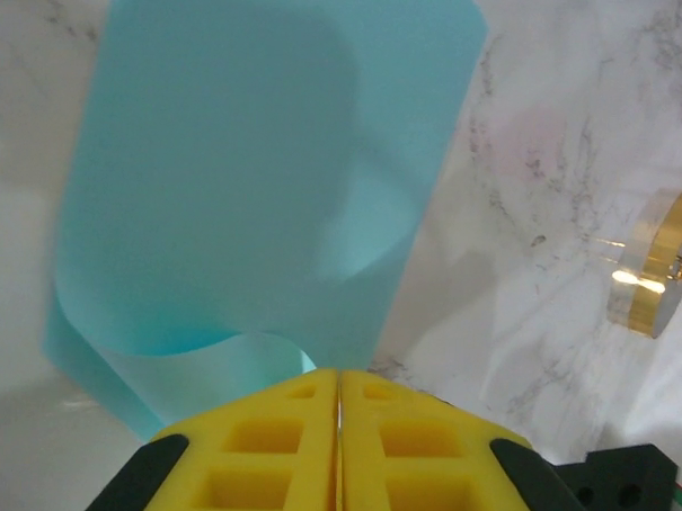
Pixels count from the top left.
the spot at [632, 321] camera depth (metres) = 0.435
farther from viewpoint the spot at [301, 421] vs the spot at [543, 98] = spot at [543, 98]
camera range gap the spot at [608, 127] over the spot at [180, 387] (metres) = 0.138
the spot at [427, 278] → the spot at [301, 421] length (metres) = 0.100
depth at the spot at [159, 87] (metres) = 0.078
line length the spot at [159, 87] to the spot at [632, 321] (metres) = 0.489
